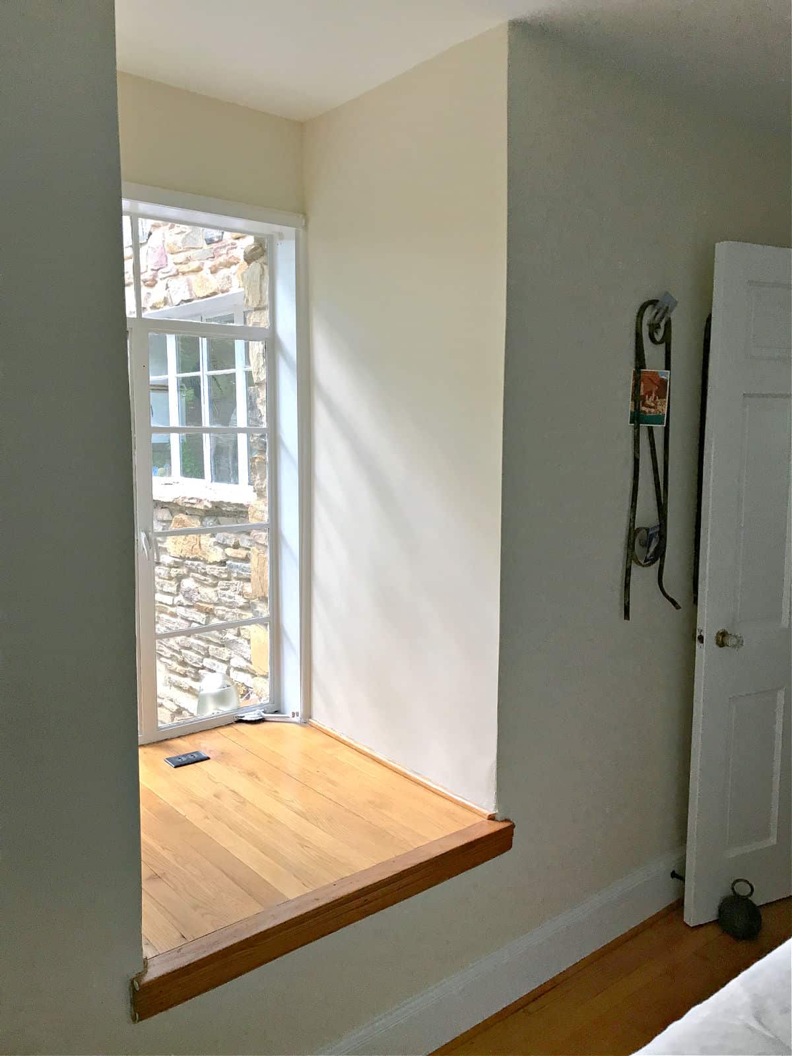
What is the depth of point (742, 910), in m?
2.695
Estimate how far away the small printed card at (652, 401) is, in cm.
259.4
